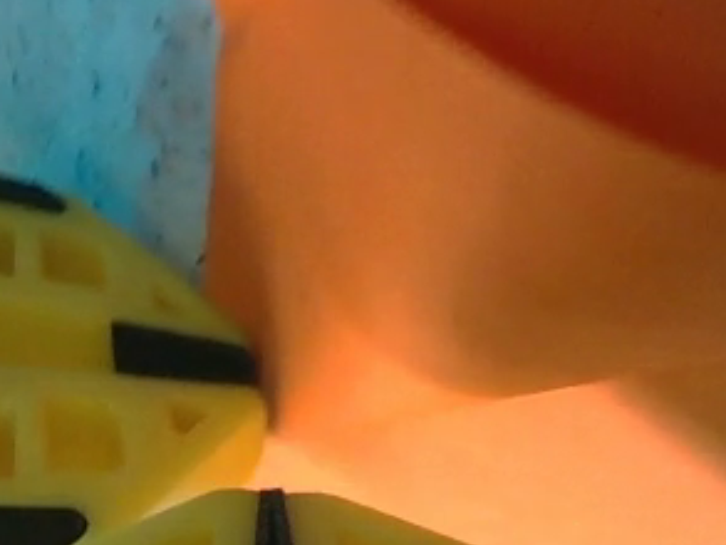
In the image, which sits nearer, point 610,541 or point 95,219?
point 610,541

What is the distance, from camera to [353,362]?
0.396 feet

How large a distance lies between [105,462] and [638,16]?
0.08 metres

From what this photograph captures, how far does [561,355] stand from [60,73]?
9.5 cm

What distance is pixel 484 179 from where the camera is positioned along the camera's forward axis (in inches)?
3.78

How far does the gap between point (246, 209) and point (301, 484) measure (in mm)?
44

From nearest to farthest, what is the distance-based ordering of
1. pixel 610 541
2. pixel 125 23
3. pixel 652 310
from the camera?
pixel 652 310
pixel 610 541
pixel 125 23

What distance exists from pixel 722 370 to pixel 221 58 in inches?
2.68

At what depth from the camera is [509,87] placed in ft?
0.30

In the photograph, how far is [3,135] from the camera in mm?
170

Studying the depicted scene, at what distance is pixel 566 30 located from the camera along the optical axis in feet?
0.31

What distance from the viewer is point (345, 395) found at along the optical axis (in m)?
0.13

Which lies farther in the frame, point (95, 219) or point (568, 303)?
point (95, 219)

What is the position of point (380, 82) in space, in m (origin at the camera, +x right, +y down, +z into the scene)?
(0.002, -0.020, 0.103)

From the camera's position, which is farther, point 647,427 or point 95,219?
point 95,219

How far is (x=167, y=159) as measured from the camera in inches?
5.58

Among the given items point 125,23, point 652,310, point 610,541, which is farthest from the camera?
point 125,23

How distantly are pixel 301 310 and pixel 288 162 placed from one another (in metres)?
0.02

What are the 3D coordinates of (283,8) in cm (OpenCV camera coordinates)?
(-0.9, -3.0, 10.9)

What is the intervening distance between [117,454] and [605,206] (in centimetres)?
6.5

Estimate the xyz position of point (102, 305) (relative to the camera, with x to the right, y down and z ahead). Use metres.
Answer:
(-0.036, 0.005, 0.131)

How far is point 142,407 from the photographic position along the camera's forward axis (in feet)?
0.40

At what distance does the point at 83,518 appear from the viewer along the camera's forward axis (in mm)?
106
